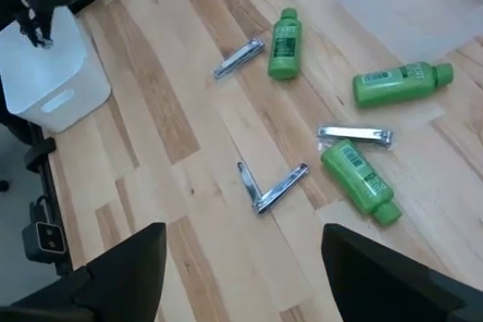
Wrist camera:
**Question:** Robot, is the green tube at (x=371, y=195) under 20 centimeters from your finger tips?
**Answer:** no

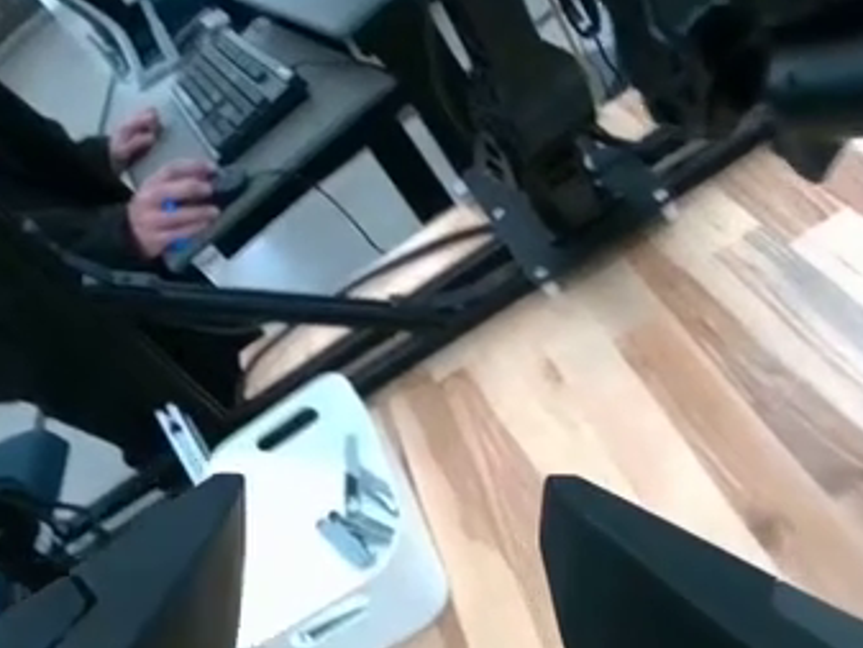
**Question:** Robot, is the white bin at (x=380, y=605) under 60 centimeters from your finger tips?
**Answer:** yes

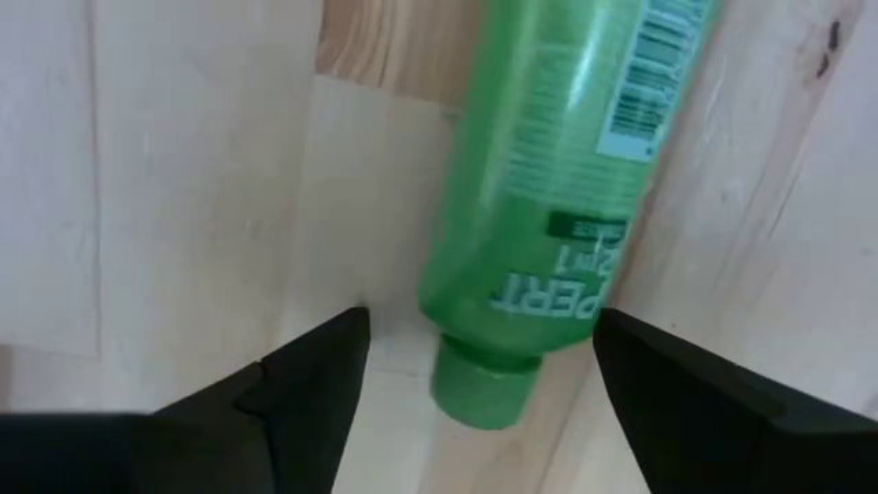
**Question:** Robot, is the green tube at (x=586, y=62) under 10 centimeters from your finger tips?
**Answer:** yes

